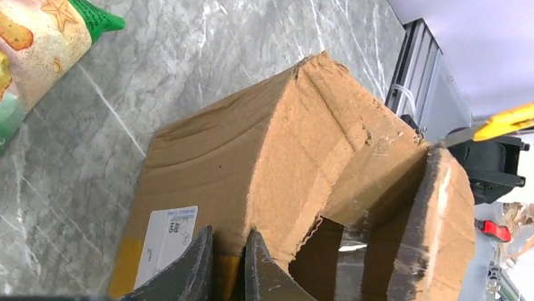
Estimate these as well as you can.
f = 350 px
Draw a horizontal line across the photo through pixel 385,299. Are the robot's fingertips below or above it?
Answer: Above.
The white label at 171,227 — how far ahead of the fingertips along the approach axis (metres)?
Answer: 0.026 m.
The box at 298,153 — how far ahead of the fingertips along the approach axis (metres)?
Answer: 0.027 m.
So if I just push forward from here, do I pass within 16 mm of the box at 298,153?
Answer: No.
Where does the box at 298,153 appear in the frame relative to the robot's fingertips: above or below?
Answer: Above.
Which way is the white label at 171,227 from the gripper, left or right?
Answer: Left.
